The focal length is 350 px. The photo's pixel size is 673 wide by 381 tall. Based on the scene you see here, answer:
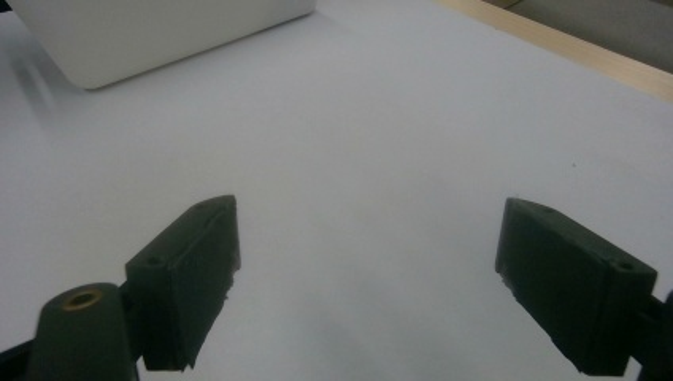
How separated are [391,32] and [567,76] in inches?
6.95

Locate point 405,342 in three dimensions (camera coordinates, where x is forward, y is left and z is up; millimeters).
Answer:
(177, -36, -78)

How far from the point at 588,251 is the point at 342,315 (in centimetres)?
13.7

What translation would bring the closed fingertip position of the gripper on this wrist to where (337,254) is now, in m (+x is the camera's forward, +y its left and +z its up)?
(0.097, 0.008, -0.030)

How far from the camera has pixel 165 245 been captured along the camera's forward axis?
0.236ft

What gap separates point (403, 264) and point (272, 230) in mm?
84

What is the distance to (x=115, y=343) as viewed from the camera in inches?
2.05

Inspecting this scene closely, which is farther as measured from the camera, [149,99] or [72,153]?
[149,99]

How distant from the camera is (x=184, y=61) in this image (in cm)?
33.9

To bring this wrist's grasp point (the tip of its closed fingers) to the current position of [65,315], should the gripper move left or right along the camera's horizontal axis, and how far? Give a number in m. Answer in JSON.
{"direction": "left", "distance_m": 0.055}

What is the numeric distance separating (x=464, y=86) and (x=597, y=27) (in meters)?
1.962

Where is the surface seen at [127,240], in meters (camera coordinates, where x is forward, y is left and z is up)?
(0.217, 0.131, -0.031)

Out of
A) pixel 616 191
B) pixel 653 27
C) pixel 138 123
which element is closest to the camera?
pixel 616 191

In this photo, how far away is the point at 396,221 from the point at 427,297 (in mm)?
52

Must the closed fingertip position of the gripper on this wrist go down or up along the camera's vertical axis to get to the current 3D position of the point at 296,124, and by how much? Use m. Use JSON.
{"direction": "up", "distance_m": 0.063}

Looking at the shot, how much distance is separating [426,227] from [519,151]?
0.106 meters

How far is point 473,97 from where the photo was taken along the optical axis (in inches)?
11.83

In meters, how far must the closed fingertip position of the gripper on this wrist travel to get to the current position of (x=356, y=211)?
0.116

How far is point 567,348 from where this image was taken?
7.5 centimetres

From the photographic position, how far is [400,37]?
0.364 m

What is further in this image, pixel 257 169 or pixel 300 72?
pixel 300 72

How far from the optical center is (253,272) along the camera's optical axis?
7.99 inches

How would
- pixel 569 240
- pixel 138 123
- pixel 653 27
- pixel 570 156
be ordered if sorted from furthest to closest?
pixel 653 27 > pixel 138 123 > pixel 570 156 > pixel 569 240

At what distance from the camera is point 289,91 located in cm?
30.8

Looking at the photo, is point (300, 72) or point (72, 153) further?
point (300, 72)

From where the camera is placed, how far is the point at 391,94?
30.5 cm

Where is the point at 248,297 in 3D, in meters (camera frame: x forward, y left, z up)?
(0.194, 0.049, -0.060)
